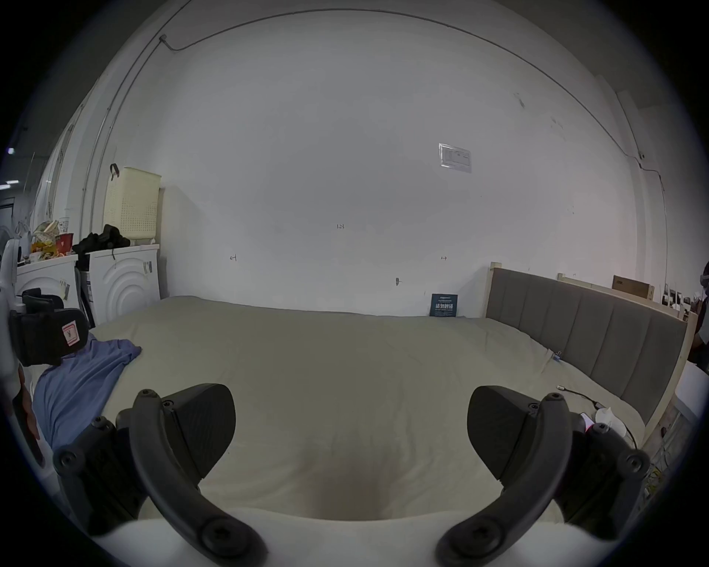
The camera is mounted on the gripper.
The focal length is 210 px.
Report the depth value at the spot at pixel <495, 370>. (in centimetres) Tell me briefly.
53.7 centimeters.

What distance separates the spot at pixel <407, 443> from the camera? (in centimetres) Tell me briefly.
Roughly 31.7 centimeters.

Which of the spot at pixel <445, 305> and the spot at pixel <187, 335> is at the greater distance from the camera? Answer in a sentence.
The more distant is the spot at pixel <445, 305>.

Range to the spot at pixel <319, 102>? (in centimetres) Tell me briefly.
Close to 96.2 centimeters.

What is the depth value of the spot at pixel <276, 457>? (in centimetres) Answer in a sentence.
I'd estimate 26.5 centimeters.

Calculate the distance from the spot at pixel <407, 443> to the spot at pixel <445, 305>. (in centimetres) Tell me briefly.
99.4 centimeters or so.

